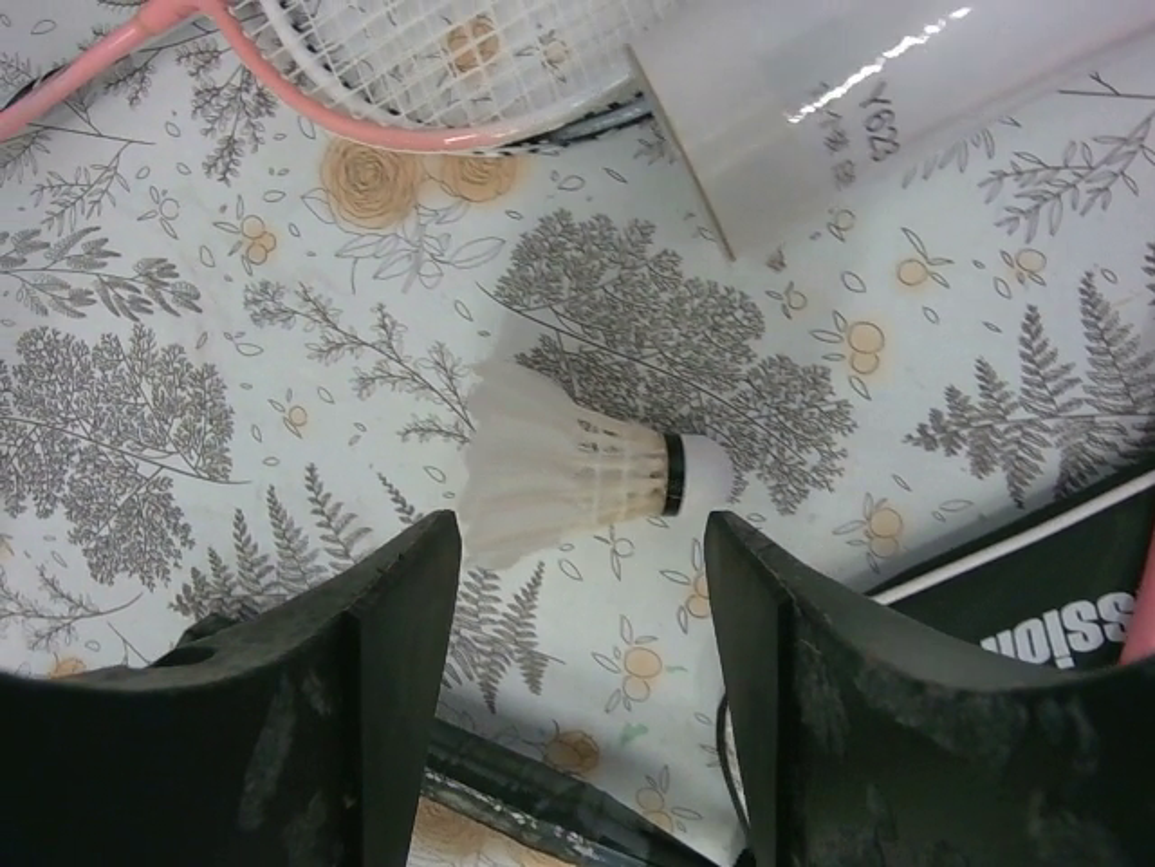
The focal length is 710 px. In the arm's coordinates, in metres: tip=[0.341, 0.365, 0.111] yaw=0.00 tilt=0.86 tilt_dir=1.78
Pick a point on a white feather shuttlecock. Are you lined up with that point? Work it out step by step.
White feather shuttlecock: at (560, 470)
Spot straight below the gripper: (629, 497)
Offset right in the image ~ -0.022 m
Offset up in the image ~ 0.008 m
Image right, in the arm's axes = (cos(yaw), sin(yaw)) = (cos(0.00), sin(0.00)) = (1.000, 0.000)
Image up, in the arm's axes = (-sin(yaw), cos(yaw)) = (0.000, 1.000)
Move = offset right * image right + offset up * image up = -0.022 * (1.000, 0.000) + 0.008 * (0.000, 1.000) = (-0.022, 0.008) m
Goal = tip + move = (0.341, 0.365) + (-0.022, 0.008) = (0.319, 0.373) m
Distance to move = sqrt((-0.022)**2 + 0.008**2) = 0.023 m
Lined up (within 0.02 m)? 0.023 >= 0.02, so no
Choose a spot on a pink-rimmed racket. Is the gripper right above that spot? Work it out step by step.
Pink-rimmed racket: at (426, 76)
Spot straight below the gripper: (629, 497)
Offset right in the image ~ -0.073 m
Offset up in the image ~ 0.142 m
Image right, in the arm's axes = (cos(yaw), sin(yaw)) = (cos(0.00), sin(0.00)) = (1.000, 0.000)
Image up, in the arm's axes = (-sin(yaw), cos(yaw)) = (0.000, 1.000)
Move = offset right * image right + offset up * image up = -0.073 * (1.000, 0.000) + 0.142 * (0.000, 1.000) = (-0.073, 0.142) m
Goal = tip + move = (0.341, 0.365) + (-0.073, 0.142) = (0.268, 0.507) m
Distance to move = sqrt((-0.073)**2 + 0.142**2) = 0.160 m
Lined up (within 0.02 m)? 0.160 >= 0.02, so no
